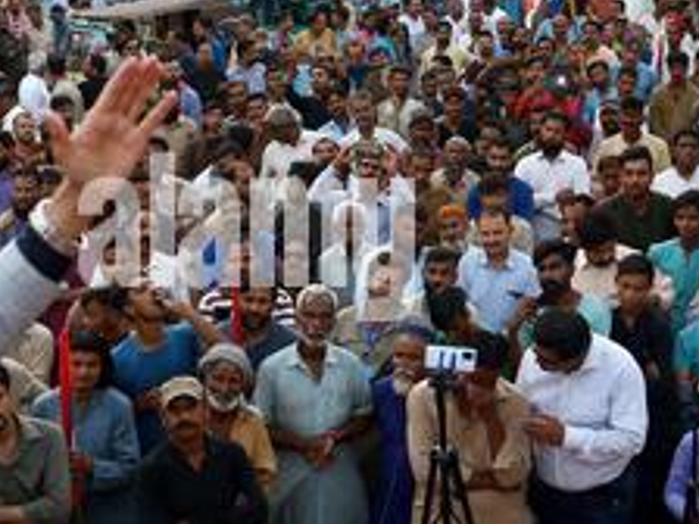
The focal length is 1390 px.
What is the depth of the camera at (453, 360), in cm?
400.8
